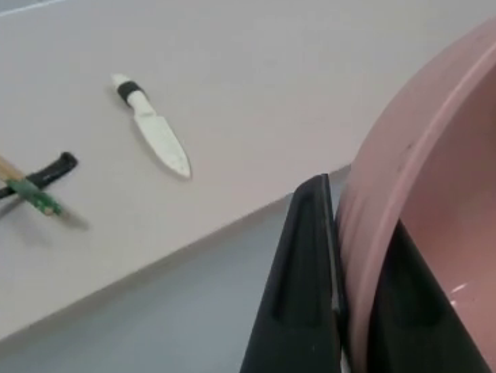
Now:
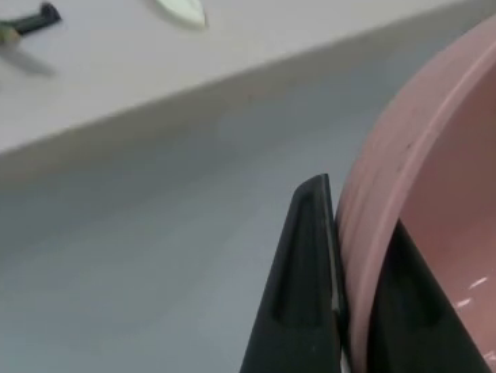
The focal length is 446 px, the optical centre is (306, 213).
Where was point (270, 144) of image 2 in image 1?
[239, 257]
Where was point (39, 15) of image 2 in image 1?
[61, 162]
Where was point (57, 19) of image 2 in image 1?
[75, 163]
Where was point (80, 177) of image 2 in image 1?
[114, 304]
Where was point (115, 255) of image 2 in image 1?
[131, 341]
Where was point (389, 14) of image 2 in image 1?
[320, 161]
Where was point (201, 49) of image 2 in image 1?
[189, 201]
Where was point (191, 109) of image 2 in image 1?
[188, 255]
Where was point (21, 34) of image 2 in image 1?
[50, 182]
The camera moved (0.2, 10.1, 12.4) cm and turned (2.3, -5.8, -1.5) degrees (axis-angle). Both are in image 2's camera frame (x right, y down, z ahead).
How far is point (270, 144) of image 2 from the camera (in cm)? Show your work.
Match in image 1: (239, 257)
Lens distortion: small
Without the rotation = (239, 257) rotated by (-2.3, 5.8, 1.5) degrees = (283, 273)
Parallax in y = 273 - 144 = 129 px
Pixels from centre = 273 - 213 = 60 px
Depth = (focal length * move down - pixels from centre * move ahead) / parallax = (446 * 10.1 - 60 * 12.4) / 129 = (4504.6 - 744) / 129 = 3760.6 / 129 = 29.2 cm
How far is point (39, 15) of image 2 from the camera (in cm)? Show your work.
Match in image 1: (61, 162)
Lens distortion: small
Without the rotation = (61, 162) rotated by (-2.3, 5.8, 1.5) degrees = (119, 177)
Parallax in y = 177 - 15 = 162 px
Pixels from centre = 177 - 213 = -36 px
Depth = (focal length * move down - pixels from centre * move ahead) / parallax = (446 * 10.1 - (-36) * 12.4) / 162 = (4504.6 - (-446.4)) / 162 = 4951 / 162 = 30.6 cm
